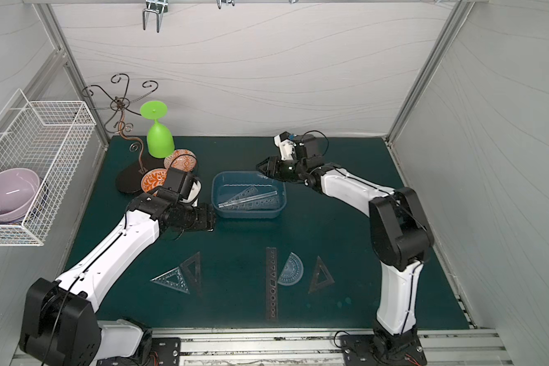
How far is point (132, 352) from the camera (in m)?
0.63
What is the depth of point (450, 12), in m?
0.88
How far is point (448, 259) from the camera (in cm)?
96.3
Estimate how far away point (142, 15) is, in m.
0.71
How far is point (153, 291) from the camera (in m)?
0.86
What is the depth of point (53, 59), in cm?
90.6
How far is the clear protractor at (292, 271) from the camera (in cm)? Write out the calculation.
Opposite edges: (286, 285), (299, 257)
True size ≈ 8.9 cm
Size in pixels = √((299 − 286)² + (285 − 257)²) = 31 px
Focal length ≈ 300 px
Depth = focal length × true size / size in pixels = 300 × 8.9 / 31 = 86.1 cm
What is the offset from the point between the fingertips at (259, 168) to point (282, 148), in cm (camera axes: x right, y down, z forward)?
6.4, -6.1, -6.1
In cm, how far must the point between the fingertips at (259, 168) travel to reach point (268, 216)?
16.8
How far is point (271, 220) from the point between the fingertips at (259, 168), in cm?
18.1
